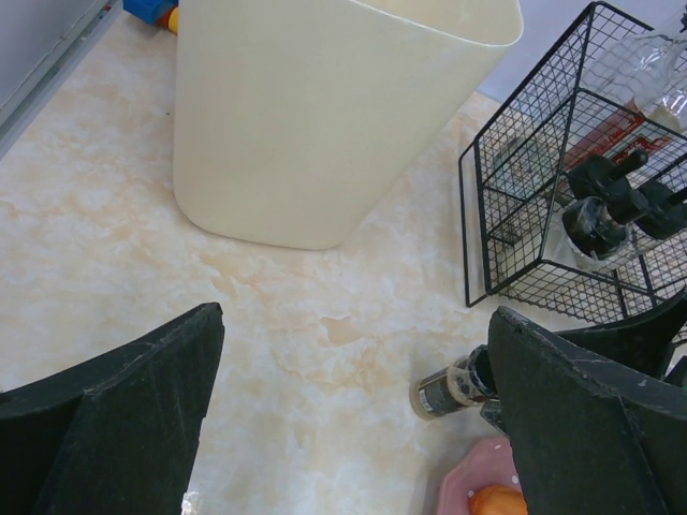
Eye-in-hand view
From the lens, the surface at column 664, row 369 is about 12.2 inches away.
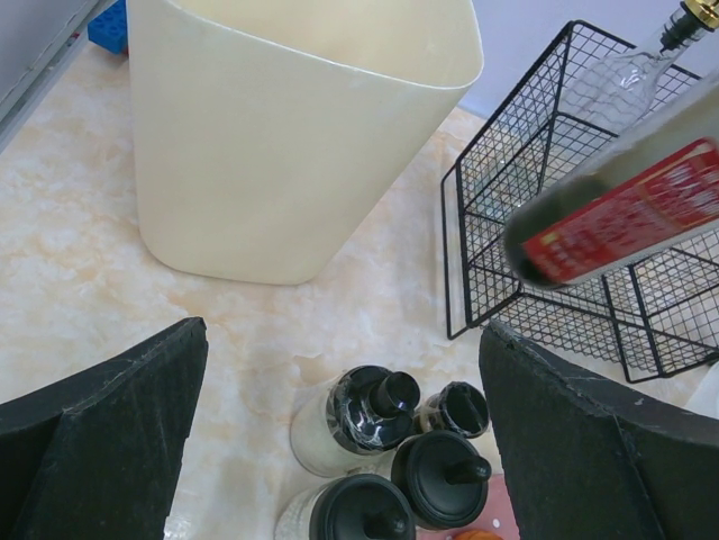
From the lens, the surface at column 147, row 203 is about 14.1 inches away.
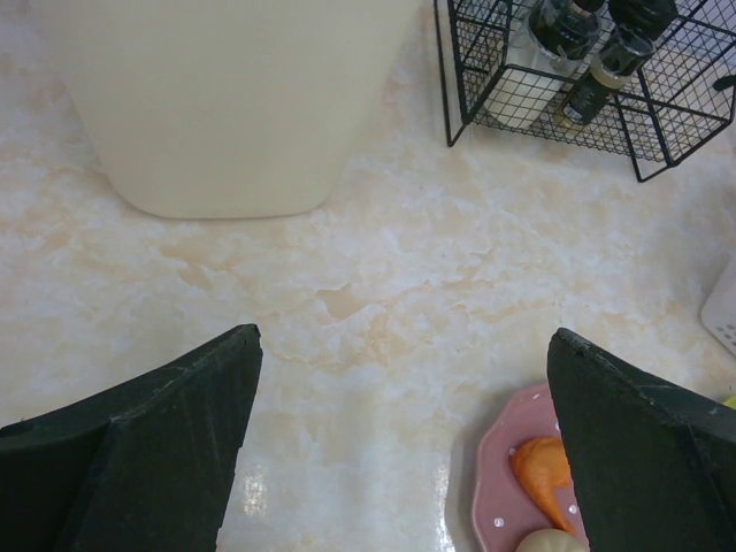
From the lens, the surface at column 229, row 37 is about 9.0 inches away.
